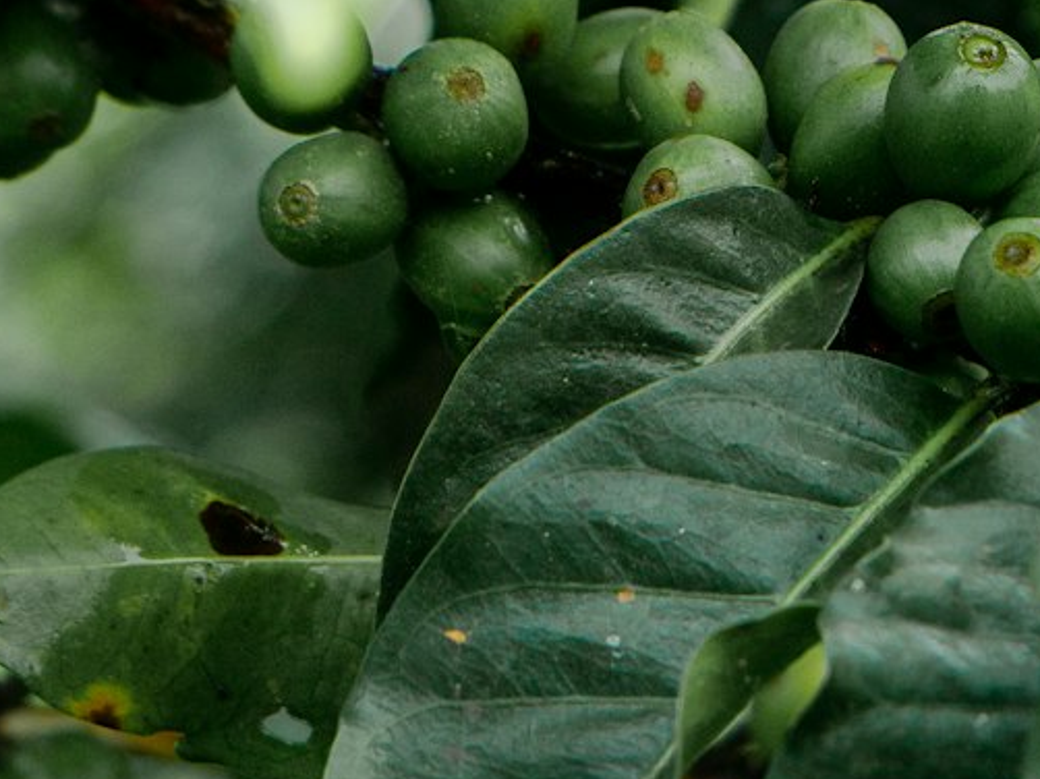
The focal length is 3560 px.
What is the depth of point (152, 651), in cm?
30.6
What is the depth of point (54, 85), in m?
0.34
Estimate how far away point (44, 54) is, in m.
0.34
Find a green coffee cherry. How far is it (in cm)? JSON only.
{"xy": [1038, 301], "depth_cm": 28.9}
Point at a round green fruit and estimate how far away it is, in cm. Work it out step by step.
Pixel: (964, 114)
Edges: (943, 199), (985, 30)
Size in pixels = √((985 - 943)² + (199 - 30)²) = 174 px
True size ≈ 1.5 cm
Depth = focal length · true size / size in pixels = 3560 · 1.5 / 174 = 30.7 cm
